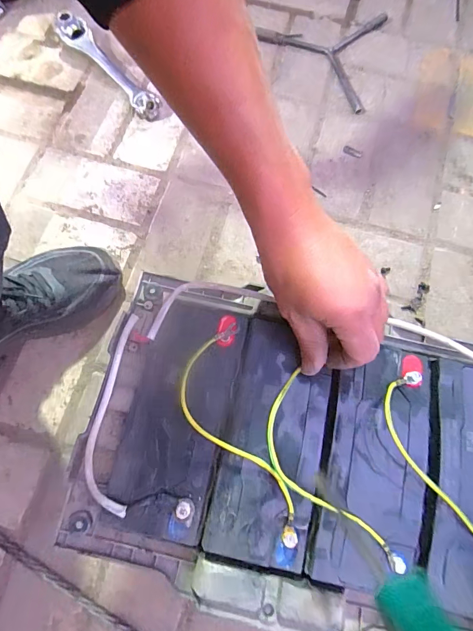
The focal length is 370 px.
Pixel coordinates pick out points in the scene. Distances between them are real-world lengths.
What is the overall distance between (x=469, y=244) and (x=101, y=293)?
20.30 inches

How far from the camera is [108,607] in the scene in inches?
16.36

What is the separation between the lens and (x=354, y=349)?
250mm

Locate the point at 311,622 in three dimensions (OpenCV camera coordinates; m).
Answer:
(0.051, 0.208, 0.262)

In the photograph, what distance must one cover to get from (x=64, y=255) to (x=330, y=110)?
46.0 centimetres

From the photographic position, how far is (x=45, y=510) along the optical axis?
1.448 ft

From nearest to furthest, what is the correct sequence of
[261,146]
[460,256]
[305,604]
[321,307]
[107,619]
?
[261,146] → [321,307] → [305,604] → [107,619] → [460,256]

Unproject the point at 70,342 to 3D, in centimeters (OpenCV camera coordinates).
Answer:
(-21.8, 3.4, 49.7)

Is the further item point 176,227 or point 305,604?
point 176,227

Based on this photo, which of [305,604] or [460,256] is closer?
[305,604]

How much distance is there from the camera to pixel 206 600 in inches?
10.51

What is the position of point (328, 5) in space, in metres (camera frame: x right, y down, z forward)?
(0.166, -0.557, 0.632)

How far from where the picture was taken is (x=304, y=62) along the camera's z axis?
0.604 meters

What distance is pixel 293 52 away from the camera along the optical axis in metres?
0.610

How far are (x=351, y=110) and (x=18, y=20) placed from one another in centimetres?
59.8

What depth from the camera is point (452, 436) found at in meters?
0.284

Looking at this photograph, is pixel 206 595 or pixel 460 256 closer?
pixel 206 595

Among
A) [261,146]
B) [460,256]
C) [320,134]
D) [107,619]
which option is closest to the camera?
[261,146]

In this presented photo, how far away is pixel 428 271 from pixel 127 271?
1.378 feet

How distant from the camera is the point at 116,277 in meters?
0.487

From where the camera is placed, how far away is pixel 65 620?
417 millimetres

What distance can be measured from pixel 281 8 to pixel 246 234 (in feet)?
1.488

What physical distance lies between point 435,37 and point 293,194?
62.2cm
